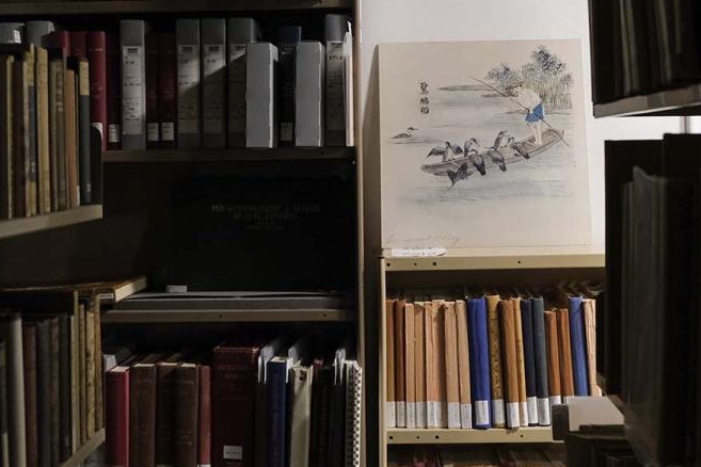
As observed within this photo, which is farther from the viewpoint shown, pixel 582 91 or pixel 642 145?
pixel 582 91

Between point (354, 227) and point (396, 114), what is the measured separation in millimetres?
409

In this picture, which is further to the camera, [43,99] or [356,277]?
[356,277]

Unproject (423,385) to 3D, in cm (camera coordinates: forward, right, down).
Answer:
(222, 19, 39)

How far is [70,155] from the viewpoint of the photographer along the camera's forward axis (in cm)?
141

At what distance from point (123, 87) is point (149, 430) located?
2.80 ft

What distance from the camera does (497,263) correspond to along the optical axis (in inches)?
86.6

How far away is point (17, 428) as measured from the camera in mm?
1200

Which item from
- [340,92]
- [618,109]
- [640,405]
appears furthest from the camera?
[340,92]

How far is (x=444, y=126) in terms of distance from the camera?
2.43m

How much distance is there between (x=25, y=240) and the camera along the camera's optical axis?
2.50 meters

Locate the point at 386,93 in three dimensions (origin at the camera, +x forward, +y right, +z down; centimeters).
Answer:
(244, 10, -41)

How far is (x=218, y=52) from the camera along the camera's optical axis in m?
2.13

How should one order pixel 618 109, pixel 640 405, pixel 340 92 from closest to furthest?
pixel 640 405
pixel 618 109
pixel 340 92

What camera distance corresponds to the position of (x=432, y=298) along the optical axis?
235 cm

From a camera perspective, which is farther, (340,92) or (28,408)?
(340,92)

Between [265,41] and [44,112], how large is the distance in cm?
105

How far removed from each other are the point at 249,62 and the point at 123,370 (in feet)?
2.67

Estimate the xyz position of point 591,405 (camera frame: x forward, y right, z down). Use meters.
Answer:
(1.47, 0.41, 0.29)

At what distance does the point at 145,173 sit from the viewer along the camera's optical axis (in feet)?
8.11

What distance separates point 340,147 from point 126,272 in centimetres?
81

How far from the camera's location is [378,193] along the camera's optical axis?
252 centimetres

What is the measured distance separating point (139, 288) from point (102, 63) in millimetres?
617
